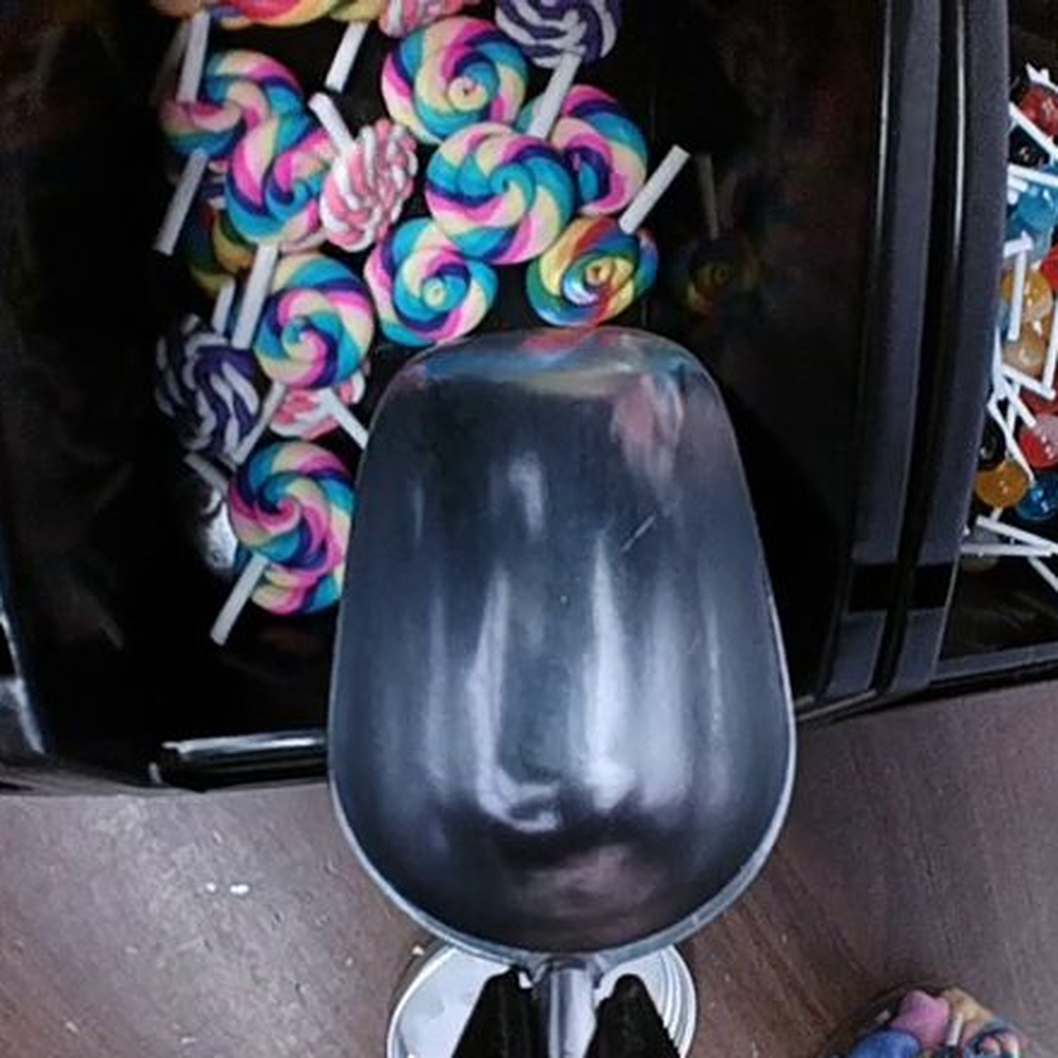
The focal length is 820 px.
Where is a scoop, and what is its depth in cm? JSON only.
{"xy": [566, 739], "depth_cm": 9.5}
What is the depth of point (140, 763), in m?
0.118
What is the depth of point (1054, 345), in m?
0.170
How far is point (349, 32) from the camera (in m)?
0.115
